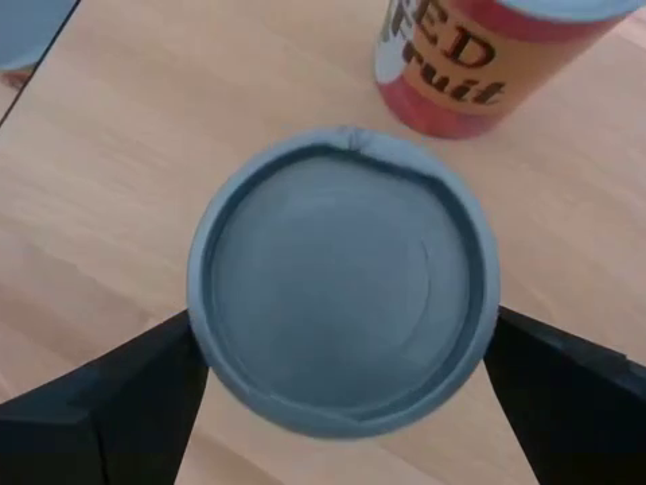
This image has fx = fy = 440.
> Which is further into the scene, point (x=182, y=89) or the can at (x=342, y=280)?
point (x=182, y=89)
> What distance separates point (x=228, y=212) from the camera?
approximately 95 millimeters
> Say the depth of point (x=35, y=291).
approximately 217 millimeters
